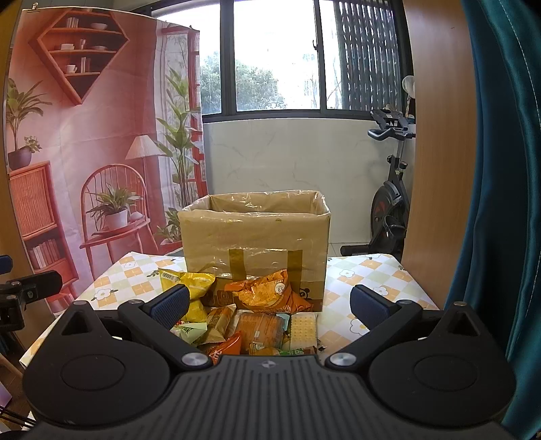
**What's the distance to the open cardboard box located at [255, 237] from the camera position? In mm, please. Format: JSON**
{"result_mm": 464}

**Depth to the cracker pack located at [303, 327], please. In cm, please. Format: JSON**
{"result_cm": 44.5}

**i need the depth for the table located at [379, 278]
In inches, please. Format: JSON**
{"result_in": 24.5}

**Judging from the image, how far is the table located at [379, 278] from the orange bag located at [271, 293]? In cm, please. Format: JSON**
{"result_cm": 35.6}

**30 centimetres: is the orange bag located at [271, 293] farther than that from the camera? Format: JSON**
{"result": true}

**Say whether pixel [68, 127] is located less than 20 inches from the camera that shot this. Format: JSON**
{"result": false}

